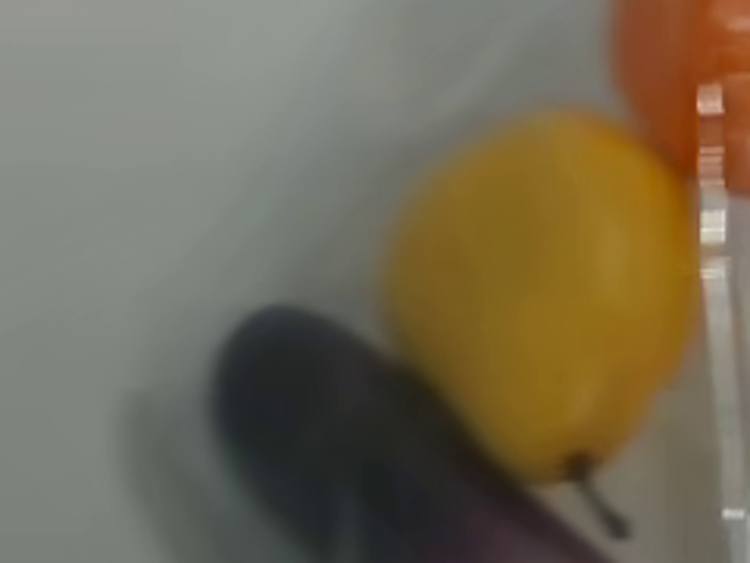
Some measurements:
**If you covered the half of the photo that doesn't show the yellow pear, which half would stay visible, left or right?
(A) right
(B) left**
A

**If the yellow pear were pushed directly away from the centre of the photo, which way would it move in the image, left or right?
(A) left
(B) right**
B

